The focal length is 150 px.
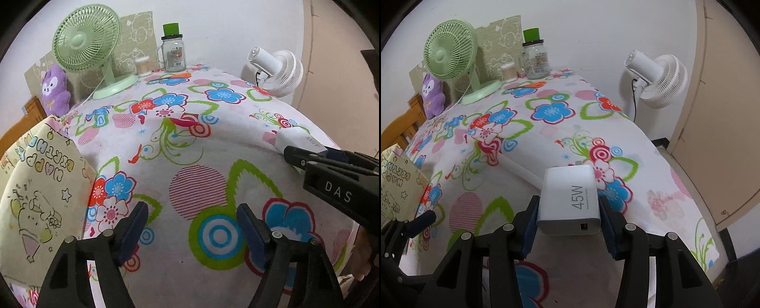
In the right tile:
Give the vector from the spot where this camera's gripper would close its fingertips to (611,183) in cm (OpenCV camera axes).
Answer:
(4.4, -1.4, 2.0)

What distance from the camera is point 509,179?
0.534 ft

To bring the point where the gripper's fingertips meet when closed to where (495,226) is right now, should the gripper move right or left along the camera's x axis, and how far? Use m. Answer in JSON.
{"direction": "left", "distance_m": 0.076}

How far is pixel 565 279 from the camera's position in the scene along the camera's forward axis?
91 millimetres

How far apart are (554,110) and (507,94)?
0.209m

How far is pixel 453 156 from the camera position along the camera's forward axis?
0.668ft

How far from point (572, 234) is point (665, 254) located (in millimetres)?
71

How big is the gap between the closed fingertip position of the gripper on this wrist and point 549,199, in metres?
0.031

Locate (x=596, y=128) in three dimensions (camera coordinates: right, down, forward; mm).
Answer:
(41, -52, 215)

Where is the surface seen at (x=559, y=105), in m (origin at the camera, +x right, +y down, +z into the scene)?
(-0.021, -0.111, 0.272)

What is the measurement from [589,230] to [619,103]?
2.598 ft

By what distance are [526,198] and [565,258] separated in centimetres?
7.2

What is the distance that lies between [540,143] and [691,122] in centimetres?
112.9

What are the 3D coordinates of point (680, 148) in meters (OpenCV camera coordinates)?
(0.928, -0.113, 0.953)

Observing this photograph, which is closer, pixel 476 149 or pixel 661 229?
pixel 661 229

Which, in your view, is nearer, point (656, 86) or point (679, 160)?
point (656, 86)

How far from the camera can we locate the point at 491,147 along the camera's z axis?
202mm

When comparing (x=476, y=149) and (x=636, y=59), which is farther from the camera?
(x=636, y=59)

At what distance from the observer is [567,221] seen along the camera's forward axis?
0.093 m

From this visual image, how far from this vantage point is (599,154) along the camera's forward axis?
178 millimetres

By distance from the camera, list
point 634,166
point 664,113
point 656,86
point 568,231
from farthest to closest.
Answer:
point 664,113
point 656,86
point 634,166
point 568,231

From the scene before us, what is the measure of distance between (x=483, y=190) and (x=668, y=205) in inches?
8.37

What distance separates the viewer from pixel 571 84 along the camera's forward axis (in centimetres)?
35.8

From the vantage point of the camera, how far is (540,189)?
0.493 ft

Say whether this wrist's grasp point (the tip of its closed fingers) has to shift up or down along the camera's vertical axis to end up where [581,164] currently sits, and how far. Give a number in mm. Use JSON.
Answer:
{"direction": "up", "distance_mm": 35}

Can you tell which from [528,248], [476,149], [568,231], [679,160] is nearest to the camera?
[528,248]

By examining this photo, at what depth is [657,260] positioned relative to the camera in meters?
0.060
